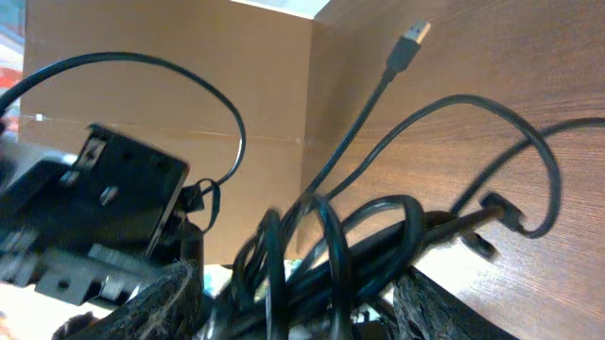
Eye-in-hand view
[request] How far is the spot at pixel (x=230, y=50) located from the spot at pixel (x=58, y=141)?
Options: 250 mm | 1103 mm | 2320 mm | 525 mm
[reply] 525 mm
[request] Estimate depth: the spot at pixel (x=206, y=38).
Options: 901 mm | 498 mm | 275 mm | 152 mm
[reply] 901 mm
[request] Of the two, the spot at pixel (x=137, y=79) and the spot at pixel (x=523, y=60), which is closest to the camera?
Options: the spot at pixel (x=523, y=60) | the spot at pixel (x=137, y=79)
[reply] the spot at pixel (x=523, y=60)
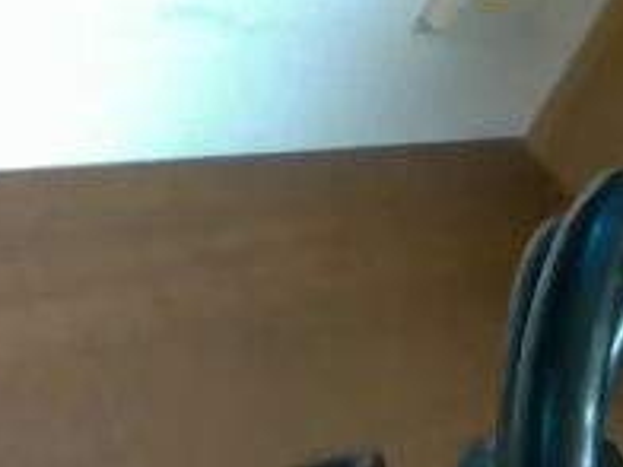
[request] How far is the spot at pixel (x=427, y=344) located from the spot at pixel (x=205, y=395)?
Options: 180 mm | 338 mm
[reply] 180 mm
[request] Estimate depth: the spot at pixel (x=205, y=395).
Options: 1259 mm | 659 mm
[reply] 659 mm
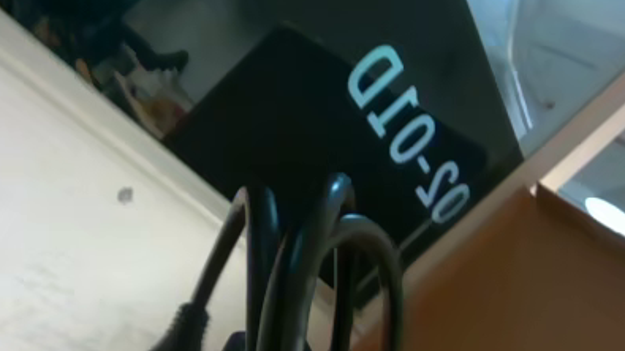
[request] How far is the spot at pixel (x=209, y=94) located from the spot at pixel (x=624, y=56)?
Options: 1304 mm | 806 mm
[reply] 806 mm
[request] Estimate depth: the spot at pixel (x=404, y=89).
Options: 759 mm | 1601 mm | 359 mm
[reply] 759 mm
